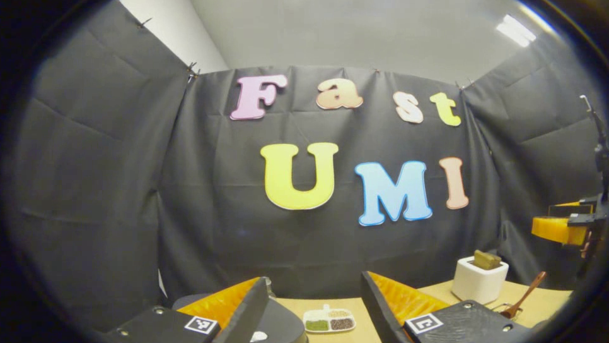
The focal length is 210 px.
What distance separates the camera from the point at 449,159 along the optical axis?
754 millimetres

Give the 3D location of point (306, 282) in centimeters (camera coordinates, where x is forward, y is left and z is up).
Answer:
(78.3, -0.1, -56.2)

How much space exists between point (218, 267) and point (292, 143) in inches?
30.29

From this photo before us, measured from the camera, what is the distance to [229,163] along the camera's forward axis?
0.895 metres

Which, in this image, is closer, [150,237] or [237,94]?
[150,237]

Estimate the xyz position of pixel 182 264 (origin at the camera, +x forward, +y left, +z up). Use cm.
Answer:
(78.7, 63.2, -52.7)

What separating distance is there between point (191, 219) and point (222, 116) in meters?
0.600

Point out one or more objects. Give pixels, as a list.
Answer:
- wooden spoon (523,298)
- white chopstick holder (479,278)

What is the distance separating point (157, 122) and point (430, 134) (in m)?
1.411

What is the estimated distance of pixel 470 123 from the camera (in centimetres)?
71.0

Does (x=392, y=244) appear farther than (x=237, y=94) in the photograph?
No

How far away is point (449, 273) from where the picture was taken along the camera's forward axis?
69.3 centimetres

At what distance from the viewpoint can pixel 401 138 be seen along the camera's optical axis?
838 mm

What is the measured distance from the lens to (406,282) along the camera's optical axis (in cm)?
73.0

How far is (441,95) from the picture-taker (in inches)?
31.16

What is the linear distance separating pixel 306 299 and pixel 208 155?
3.017ft

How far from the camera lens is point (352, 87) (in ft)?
3.007
